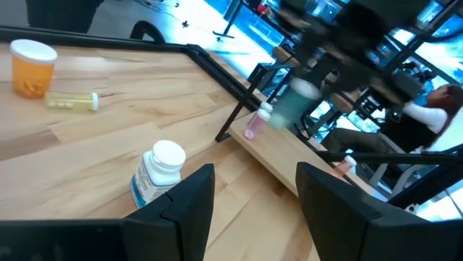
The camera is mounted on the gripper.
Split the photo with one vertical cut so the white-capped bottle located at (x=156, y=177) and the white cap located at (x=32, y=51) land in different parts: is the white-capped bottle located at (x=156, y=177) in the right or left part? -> right
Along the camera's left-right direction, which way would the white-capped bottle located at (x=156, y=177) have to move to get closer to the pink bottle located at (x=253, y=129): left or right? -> right
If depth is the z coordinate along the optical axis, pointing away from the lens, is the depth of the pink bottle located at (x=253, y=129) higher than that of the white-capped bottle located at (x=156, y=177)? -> yes
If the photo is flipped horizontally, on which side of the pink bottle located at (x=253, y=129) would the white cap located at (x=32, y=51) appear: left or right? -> right
